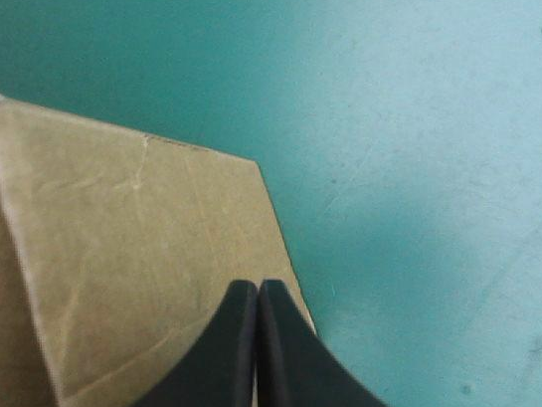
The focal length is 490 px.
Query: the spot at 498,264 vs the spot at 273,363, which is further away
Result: The spot at 498,264.
